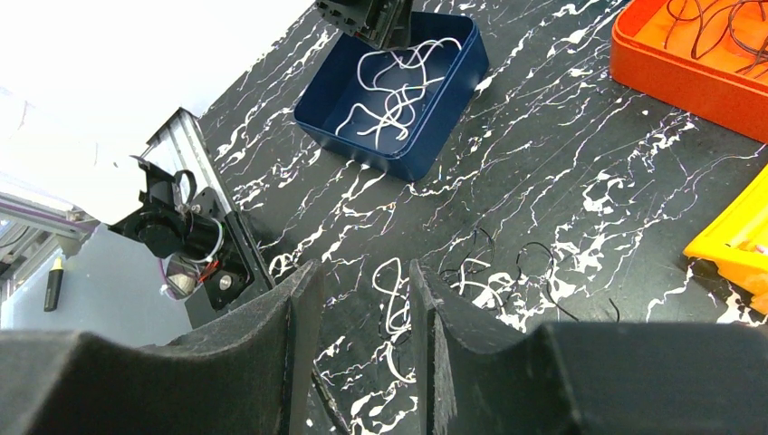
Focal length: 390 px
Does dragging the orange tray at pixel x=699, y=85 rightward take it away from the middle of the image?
Yes.
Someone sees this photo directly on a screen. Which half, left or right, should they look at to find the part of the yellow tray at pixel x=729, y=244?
Right.
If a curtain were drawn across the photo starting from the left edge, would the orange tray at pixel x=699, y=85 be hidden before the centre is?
No.
